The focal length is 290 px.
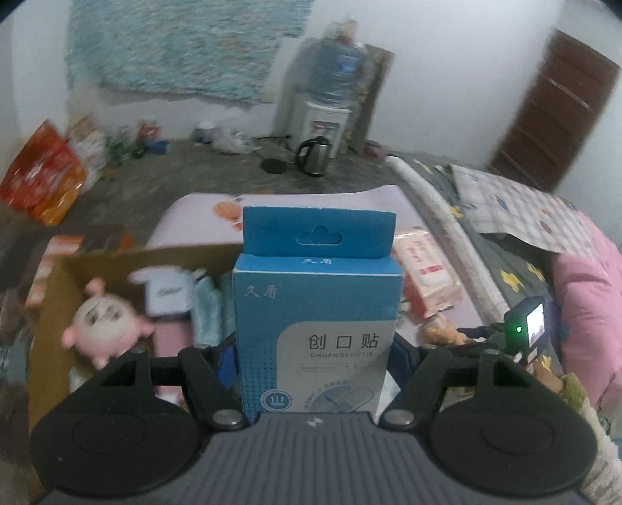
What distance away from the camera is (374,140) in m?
1.976

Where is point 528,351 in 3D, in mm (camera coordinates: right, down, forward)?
(276, 111, 286)

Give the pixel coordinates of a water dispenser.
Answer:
(322, 116)

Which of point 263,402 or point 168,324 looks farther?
point 168,324

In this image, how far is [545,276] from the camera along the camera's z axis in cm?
67.1

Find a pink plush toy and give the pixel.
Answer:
(103, 322)

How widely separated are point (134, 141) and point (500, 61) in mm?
2819

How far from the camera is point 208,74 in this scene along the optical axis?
129.9 centimetres

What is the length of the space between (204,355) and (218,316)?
0.862 ft

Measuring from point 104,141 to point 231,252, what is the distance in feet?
4.997

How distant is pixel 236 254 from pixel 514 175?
2988mm

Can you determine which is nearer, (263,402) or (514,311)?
(263,402)

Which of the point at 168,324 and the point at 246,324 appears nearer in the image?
the point at 246,324

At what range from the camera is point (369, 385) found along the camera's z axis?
11.6 centimetres

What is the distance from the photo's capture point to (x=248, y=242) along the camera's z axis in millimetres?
113

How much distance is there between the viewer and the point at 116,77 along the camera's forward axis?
104.5cm

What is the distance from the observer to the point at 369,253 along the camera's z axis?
11.7cm

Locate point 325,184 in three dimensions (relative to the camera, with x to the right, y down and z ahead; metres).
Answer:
(0.066, -0.448, 1.573)

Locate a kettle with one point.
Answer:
[313,157]

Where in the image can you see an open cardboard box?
(51, 295)

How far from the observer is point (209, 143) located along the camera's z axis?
157.0 cm
